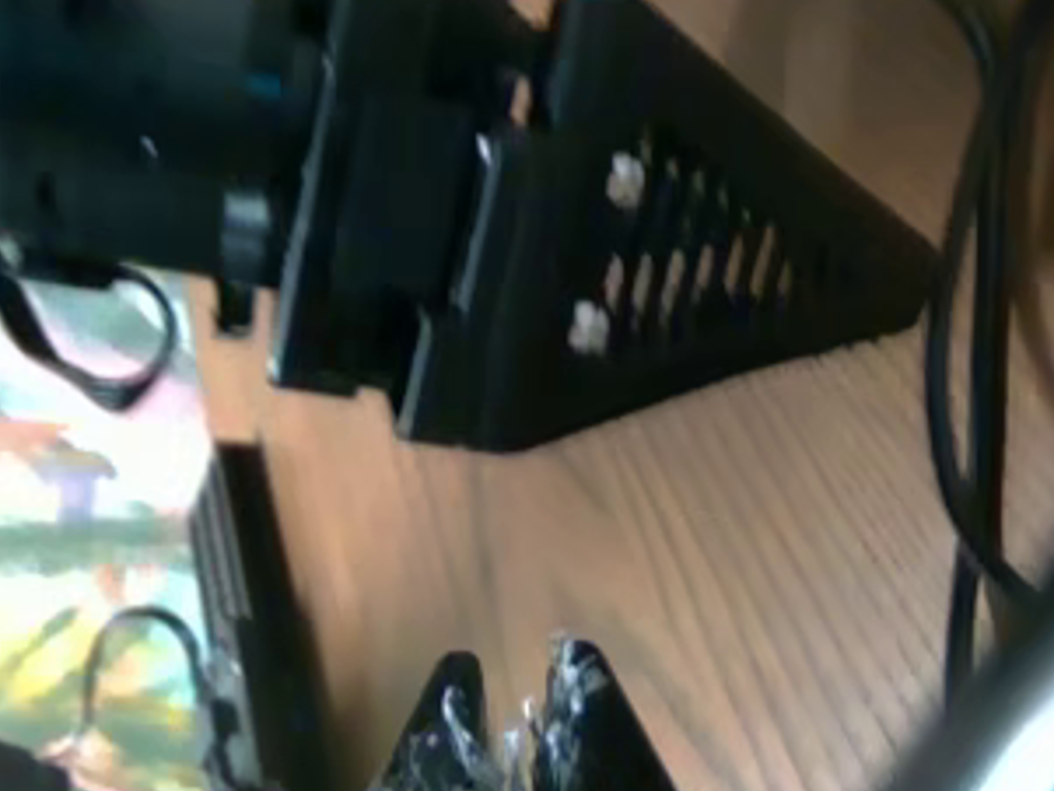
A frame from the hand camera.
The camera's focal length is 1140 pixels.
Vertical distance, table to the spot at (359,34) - 12.0 cm
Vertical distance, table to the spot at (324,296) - 11.6 cm
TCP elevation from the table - 12.2 cm
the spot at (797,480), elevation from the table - 0.0 cm
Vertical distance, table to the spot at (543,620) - 0.0 cm
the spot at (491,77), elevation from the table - 10.0 cm
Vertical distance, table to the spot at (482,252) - 10.2 cm
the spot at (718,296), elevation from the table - 6.2 cm
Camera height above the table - 17.2 cm
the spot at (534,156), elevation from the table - 9.9 cm
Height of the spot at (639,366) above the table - 7.2 cm
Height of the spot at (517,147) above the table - 10.1 cm
